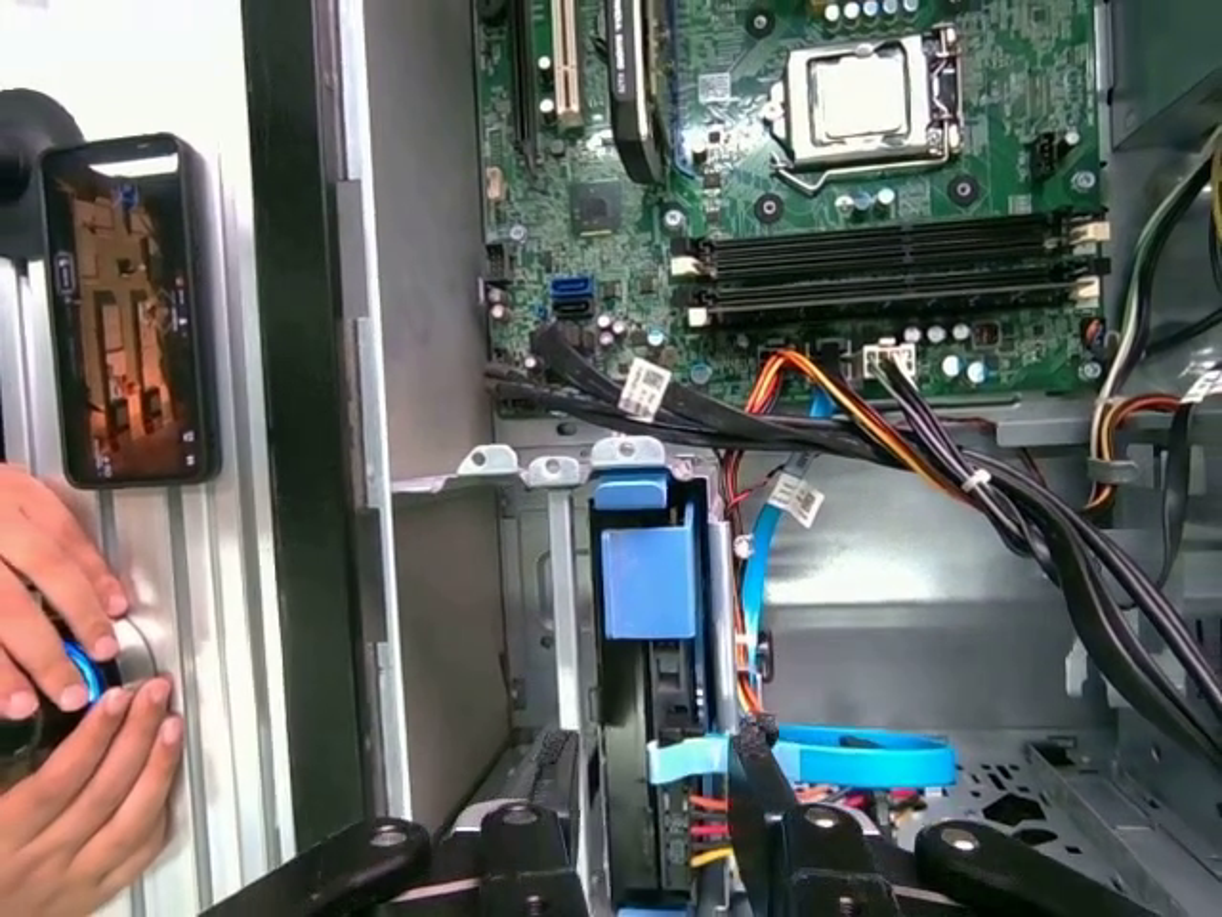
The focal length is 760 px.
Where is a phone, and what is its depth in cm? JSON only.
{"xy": [132, 306], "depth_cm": 35.9}
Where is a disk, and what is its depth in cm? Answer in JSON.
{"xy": [650, 583], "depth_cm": 17.8}
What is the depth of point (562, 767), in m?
0.131
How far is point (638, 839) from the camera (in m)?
0.185
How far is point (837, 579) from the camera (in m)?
0.323
